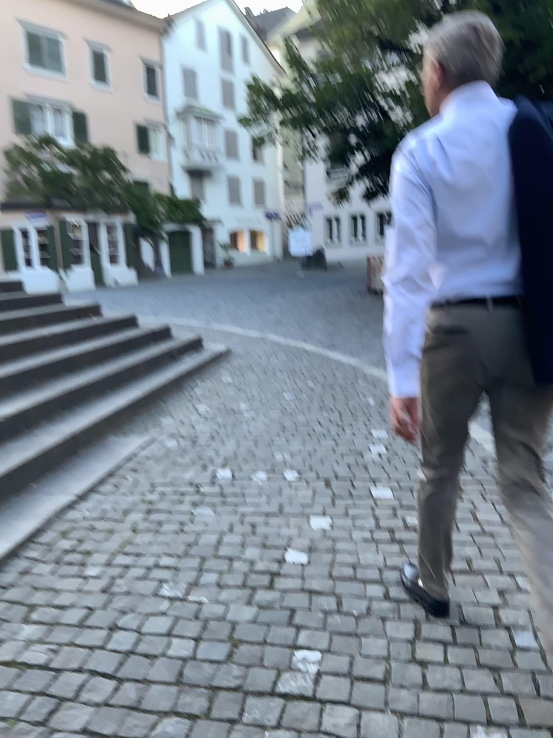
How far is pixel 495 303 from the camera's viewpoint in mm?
1595

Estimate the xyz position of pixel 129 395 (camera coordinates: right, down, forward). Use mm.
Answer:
(-1109, 259, 4691)

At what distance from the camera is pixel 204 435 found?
162 inches

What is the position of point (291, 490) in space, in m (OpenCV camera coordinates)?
(0.08, 0.67, 3.18)

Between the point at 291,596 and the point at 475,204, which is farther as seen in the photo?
the point at 291,596

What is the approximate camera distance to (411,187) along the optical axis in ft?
5.16

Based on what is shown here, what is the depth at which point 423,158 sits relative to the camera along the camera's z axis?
1.57 meters

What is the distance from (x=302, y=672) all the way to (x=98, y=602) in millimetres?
803

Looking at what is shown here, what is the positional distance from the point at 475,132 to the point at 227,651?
65.5 inches

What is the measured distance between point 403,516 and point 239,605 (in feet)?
3.33

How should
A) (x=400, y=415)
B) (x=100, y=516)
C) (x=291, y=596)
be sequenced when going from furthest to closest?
(x=100, y=516), (x=291, y=596), (x=400, y=415)

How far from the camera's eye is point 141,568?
2.43m

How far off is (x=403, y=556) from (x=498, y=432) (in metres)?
0.98

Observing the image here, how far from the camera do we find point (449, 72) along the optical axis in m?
1.63

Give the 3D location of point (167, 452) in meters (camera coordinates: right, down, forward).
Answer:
(-0.67, 0.56, 3.79)

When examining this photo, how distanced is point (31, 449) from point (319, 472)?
5.28ft

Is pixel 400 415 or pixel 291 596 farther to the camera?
pixel 291 596

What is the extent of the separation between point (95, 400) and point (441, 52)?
138 inches

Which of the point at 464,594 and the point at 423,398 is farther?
the point at 464,594

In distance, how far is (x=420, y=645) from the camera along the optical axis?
1945mm

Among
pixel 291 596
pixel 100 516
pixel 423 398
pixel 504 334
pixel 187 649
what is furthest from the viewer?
pixel 100 516

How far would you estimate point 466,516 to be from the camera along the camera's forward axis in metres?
2.81

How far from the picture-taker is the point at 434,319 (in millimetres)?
1639
